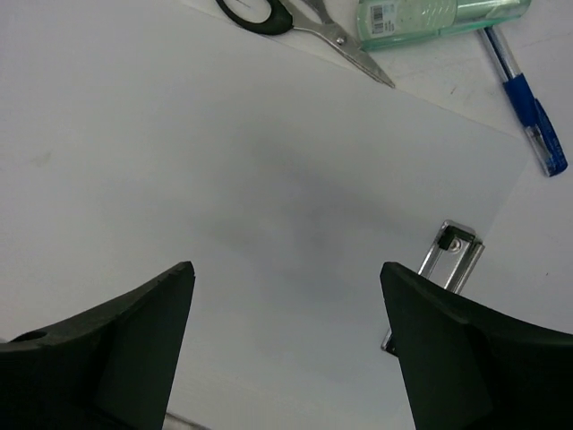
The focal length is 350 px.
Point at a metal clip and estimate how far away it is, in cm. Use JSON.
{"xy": [457, 250], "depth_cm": 21.9}
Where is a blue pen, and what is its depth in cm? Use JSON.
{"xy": [543, 139], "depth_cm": 20.1}
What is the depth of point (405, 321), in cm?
11.7
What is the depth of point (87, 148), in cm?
21.3
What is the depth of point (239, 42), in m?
0.197
